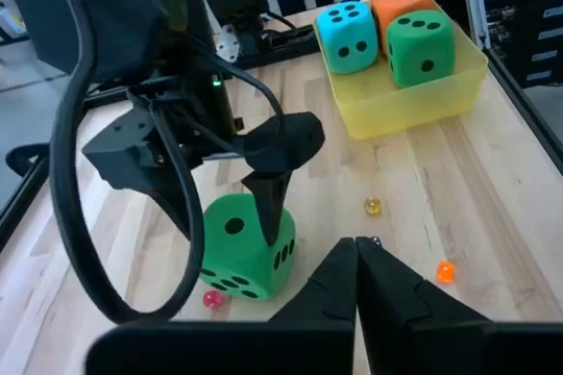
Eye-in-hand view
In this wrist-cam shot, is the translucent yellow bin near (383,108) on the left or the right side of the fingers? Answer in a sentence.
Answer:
In this image, the translucent yellow bin near (383,108) sits on the gripper's right.
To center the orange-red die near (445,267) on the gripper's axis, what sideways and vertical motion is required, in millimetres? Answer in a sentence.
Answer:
To line the gripper up with the orange-red die near (445,267) in its own frame, it should move 100 millimetres right and 117 millimetres down.
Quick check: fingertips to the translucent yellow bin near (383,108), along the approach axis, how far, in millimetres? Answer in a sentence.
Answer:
The axial distance from the jaws to the translucent yellow bin near (383,108) is 328 millimetres.
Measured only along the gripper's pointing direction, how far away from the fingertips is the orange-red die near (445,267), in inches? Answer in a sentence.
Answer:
The gripper's remaining advance to be level with the orange-red die near (445,267) is 6.7 inches.
